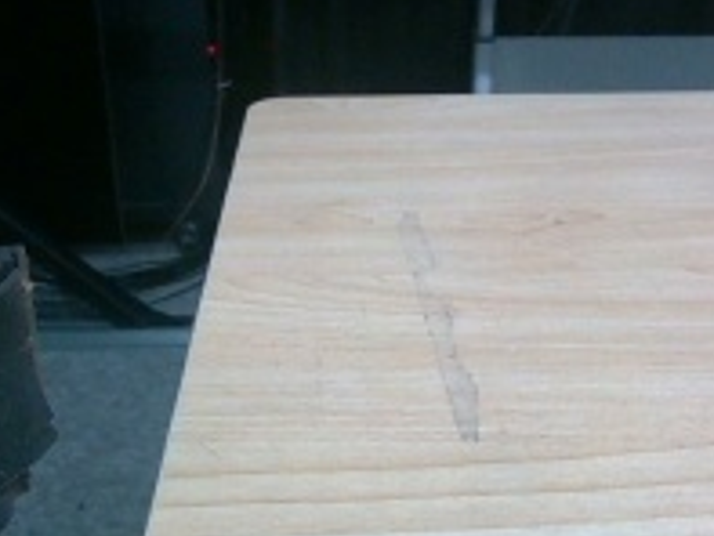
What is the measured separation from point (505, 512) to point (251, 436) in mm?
68

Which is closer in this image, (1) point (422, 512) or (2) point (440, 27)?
(1) point (422, 512)

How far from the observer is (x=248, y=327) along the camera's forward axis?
0.254 metres

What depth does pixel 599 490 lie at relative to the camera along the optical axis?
0.191 meters

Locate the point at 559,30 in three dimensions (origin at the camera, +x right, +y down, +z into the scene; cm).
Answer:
(32.5, -38.1, 125.6)

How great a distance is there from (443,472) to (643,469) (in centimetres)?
5.0

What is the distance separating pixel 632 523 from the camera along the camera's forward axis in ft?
0.598

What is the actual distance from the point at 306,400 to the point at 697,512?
0.339 ft

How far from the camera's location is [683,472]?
19.7cm

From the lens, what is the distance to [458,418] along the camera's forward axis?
0.707 feet

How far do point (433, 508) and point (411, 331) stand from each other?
0.249ft

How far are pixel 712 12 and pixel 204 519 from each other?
1.313m

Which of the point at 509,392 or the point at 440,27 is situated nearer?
the point at 509,392

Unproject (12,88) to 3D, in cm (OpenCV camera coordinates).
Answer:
(-53.7, -28.0, 121.5)

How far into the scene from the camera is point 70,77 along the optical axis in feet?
4.009

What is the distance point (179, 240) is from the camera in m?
1.348

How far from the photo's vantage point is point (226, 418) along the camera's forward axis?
0.215 m

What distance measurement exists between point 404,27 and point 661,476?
114.2cm

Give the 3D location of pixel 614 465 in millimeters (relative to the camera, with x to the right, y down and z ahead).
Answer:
(65, 50, 200)

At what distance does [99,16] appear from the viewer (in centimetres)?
118.7
